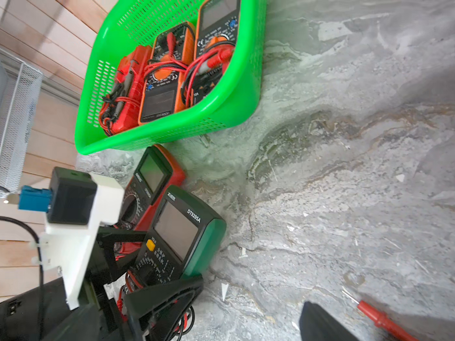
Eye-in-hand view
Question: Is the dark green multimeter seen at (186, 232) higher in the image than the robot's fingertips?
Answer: yes

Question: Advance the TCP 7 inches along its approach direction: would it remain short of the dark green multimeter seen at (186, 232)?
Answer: no

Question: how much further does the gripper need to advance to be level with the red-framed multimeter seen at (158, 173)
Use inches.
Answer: approximately 9.9 inches

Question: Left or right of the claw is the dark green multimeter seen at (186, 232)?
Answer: left

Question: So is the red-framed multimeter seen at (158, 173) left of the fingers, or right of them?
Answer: left

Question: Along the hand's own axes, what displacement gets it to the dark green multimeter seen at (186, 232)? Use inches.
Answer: left by 0.6 inches, down by 1.6 inches and forward by 4.4 inches

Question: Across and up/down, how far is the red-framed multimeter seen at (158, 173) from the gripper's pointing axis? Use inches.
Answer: left by 2.7 inches and down by 1.5 inches

